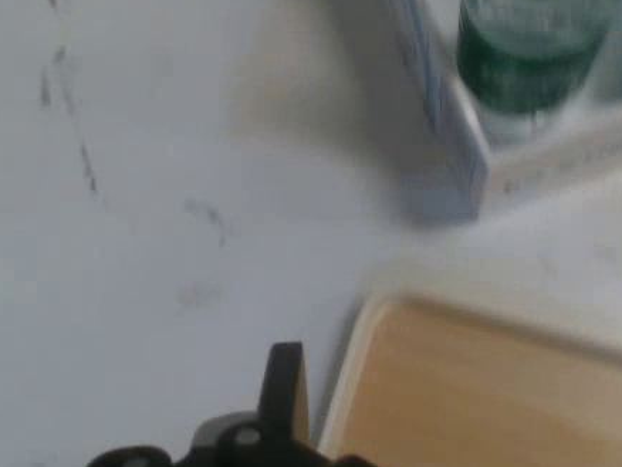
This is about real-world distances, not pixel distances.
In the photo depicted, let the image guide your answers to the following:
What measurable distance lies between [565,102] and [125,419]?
0.24 meters

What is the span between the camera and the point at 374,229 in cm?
41.1

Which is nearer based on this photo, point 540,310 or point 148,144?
point 540,310

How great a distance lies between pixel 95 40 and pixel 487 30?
222mm

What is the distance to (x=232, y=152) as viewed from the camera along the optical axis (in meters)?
0.43

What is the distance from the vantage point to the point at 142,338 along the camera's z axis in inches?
16.10

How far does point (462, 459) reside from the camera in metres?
0.38

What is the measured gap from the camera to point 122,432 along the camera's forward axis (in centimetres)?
39.9

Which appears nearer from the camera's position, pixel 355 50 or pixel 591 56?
pixel 591 56

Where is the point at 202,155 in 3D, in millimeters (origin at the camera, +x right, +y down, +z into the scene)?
(-54, -39, 429)

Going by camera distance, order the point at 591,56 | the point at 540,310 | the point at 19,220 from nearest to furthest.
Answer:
the point at 591,56 < the point at 540,310 < the point at 19,220

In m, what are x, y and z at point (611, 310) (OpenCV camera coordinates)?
(0.136, 0.035, 0.390)

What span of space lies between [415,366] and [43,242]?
19.0cm

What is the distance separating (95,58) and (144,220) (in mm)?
93

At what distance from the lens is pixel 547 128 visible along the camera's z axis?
39.1 centimetres

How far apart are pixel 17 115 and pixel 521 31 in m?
0.26

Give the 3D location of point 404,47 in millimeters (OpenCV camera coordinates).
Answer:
(46, -93, 425)

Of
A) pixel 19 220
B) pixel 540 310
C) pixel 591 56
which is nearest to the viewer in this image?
pixel 591 56

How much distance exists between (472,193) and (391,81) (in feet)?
0.26

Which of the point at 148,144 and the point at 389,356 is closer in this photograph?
the point at 389,356

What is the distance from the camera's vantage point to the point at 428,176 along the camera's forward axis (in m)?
0.41

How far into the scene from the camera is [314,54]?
1.434ft

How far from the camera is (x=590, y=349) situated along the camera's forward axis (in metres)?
0.39
